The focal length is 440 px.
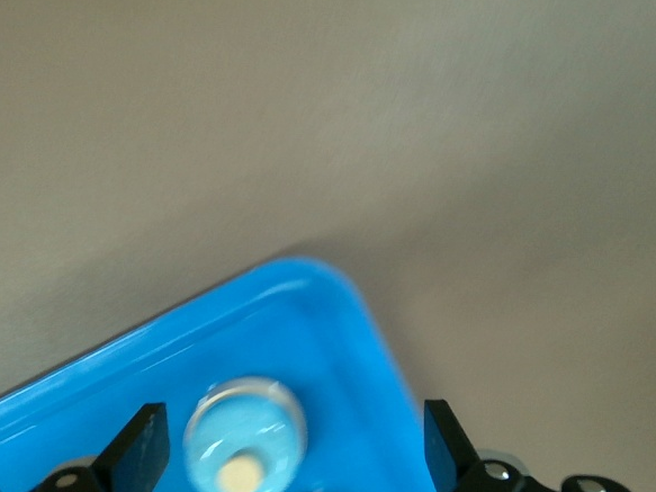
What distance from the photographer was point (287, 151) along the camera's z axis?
0.240m

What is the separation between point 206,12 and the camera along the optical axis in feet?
0.753

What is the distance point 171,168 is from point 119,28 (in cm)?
7.6

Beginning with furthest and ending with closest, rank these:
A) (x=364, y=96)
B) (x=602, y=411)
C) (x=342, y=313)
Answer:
(x=602, y=411), (x=364, y=96), (x=342, y=313)

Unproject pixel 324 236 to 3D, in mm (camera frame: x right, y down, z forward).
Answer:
(-2, -5, 246)

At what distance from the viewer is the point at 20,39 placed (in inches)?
8.80

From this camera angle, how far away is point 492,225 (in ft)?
0.828

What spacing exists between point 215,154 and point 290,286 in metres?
0.085

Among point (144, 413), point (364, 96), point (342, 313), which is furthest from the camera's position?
point (364, 96)

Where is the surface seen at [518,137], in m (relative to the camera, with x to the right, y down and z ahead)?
(0.108, -0.062, 0.249)

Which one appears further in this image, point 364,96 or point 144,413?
point 364,96

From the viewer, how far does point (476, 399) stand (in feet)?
0.861

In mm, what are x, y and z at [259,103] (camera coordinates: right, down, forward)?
(-37, -77, 236)

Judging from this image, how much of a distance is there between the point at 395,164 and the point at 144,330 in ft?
0.514

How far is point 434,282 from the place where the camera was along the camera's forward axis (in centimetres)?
25.3

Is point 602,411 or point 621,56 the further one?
point 602,411

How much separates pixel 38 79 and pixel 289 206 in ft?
0.483

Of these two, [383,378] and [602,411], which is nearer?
[383,378]

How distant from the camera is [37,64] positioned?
8.87 inches

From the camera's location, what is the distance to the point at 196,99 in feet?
0.765

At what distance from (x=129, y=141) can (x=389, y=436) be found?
0.213 m

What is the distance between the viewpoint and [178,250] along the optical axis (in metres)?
0.240

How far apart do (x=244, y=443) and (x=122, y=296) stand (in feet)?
0.342
